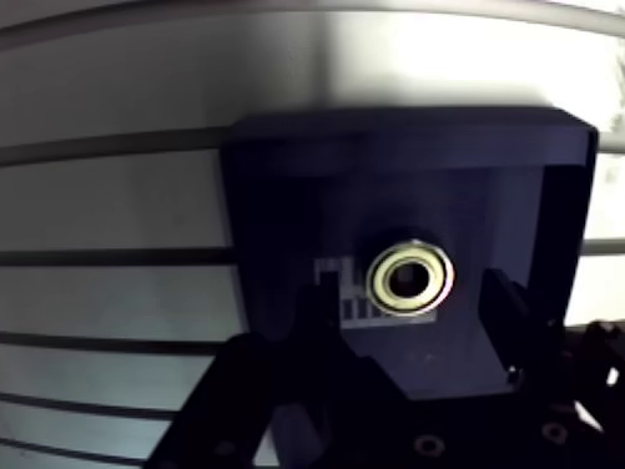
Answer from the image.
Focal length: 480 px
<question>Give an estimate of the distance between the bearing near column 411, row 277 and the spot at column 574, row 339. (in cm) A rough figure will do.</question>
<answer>about 7 centimeters</answer>
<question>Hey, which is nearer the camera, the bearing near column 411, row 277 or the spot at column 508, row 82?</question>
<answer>the spot at column 508, row 82</answer>
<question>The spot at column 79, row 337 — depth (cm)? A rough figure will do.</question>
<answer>about 22 centimeters</answer>
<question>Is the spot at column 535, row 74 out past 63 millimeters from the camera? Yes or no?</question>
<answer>yes</answer>
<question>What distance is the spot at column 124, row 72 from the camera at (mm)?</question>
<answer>about 159 millimeters</answer>
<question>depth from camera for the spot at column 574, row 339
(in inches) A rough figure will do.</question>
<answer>about 5 inches</answer>
